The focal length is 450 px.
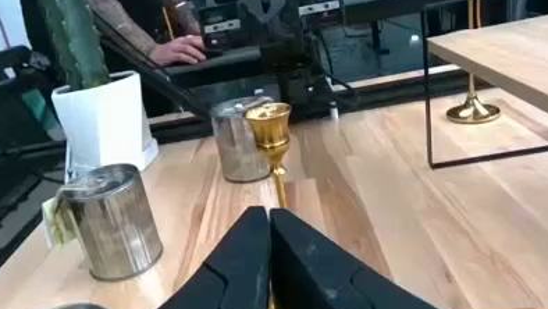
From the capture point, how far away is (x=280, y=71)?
0.730m

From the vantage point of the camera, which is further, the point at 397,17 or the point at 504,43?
the point at 397,17

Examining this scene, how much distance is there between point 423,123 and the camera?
0.666 metres

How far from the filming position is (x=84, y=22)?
62.7 cm

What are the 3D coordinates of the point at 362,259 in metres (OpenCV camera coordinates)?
(0.075, 0.091, 0.399)

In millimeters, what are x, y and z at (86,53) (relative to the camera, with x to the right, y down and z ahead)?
(-275, -148, 634)

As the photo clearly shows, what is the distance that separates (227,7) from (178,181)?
0.800 ft

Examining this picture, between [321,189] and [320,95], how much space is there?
26.9cm

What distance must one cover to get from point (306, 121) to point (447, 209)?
34.5cm

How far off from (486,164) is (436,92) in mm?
263

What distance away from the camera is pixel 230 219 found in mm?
500

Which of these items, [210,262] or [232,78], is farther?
[232,78]

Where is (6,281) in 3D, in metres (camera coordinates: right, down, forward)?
(-0.280, 0.133, 0.446)

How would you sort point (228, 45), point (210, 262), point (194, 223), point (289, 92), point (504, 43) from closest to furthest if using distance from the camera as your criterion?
point (210, 262) → point (504, 43) → point (194, 223) → point (228, 45) → point (289, 92)

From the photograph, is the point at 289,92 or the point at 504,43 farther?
the point at 289,92

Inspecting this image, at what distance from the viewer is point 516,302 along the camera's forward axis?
33.0cm

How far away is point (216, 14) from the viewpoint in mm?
580

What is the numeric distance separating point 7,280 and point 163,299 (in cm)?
19.2

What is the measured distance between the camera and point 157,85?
0.756 metres

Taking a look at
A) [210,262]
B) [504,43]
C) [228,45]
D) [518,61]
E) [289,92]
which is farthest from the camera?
[289,92]

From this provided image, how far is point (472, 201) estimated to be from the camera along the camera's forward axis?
1.499 feet

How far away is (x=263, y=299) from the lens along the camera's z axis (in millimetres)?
64

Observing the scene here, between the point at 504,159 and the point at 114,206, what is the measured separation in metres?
0.421
